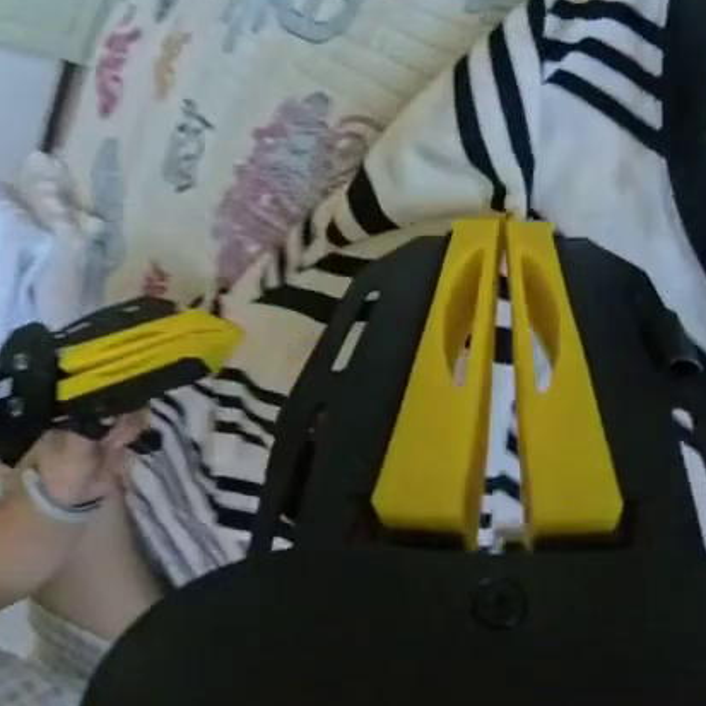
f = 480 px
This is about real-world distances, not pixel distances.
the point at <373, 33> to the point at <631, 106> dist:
14.1 centimetres
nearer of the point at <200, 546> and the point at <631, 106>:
The point at <631, 106>
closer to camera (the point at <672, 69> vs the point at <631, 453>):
The point at <631, 453>
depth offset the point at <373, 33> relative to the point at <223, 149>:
-9.6 centimetres
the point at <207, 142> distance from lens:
31.5 centimetres
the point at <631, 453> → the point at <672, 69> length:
13.2 centimetres
